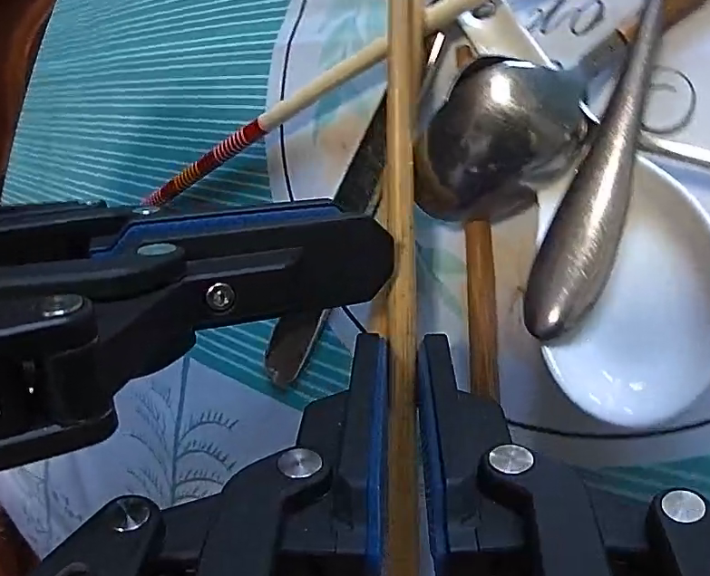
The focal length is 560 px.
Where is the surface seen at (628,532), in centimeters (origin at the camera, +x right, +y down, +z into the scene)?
(3.8, 3.6, 6.8)

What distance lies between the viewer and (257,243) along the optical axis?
106 mm

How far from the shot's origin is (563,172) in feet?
0.337

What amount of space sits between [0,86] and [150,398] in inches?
13.48

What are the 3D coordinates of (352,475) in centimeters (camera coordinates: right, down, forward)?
(-0.1, 2.9, 8.5)

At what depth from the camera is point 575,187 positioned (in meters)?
0.099

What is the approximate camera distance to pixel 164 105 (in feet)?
0.623

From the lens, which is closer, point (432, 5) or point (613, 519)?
point (613, 519)

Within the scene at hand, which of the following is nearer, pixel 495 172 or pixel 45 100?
pixel 495 172

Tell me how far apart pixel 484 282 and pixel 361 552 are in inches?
2.46

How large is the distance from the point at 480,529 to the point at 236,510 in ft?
0.112

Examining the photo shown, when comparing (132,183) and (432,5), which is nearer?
(432,5)

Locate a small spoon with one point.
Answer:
(500, 140)

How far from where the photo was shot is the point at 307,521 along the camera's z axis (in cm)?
7.7

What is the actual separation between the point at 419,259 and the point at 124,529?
0.276ft

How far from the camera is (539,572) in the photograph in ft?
0.202

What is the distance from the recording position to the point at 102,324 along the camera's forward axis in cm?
9.4

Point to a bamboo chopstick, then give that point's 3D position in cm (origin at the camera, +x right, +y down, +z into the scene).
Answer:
(400, 177), at (1.0, -2.3, 11.7)

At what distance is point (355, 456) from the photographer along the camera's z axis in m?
0.088
